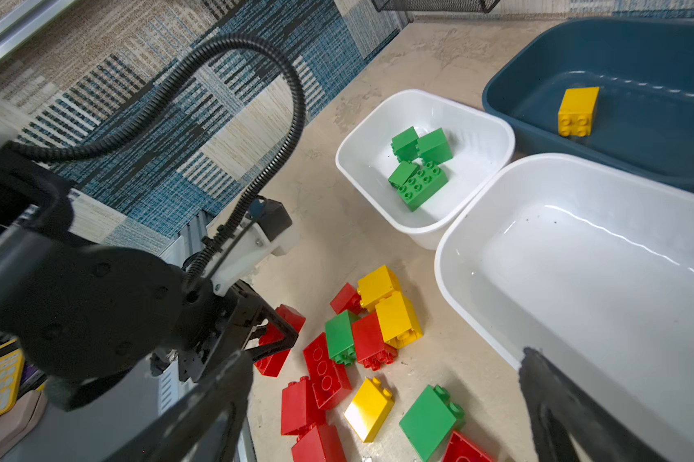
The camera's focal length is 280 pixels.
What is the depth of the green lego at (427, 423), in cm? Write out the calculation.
Real span: about 4.3 cm
Edge pixels: (410, 441), (449, 400)
Span in pixels = sqrt((449 - 410)^2 + (441 - 400)^2) = 57 px
Depth = focal length * real span / span in pixels = 280 * 4.3 / 57 = 21.1 cm
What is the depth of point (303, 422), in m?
0.267
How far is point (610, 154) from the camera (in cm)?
29.4
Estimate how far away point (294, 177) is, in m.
0.583
